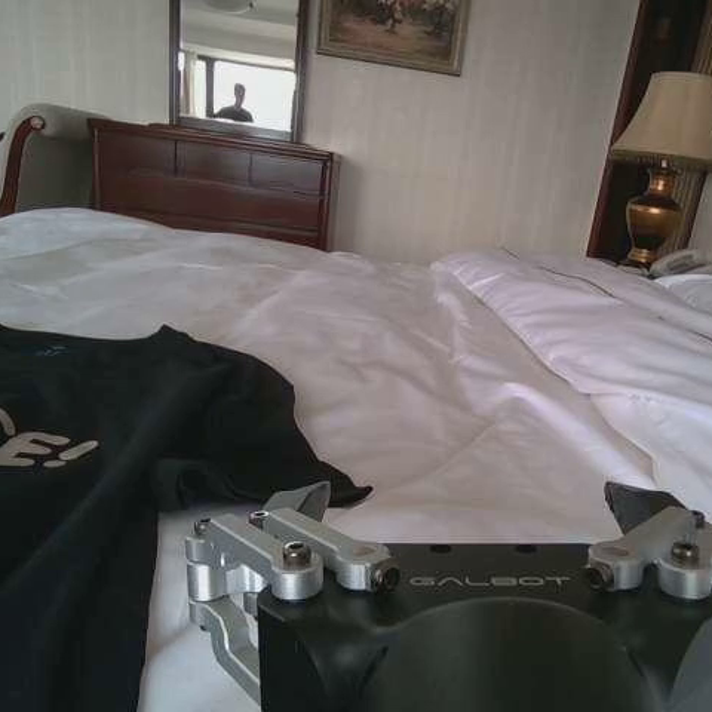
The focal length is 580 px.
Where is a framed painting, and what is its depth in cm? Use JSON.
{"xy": [404, 33], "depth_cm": 315.7}
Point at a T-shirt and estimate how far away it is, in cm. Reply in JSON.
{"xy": [100, 433], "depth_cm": 46.2}
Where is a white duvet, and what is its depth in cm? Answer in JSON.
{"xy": [482, 386], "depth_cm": 67.9}
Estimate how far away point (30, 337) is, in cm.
58.8
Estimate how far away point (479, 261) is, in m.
1.378
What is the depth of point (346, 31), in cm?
312.8
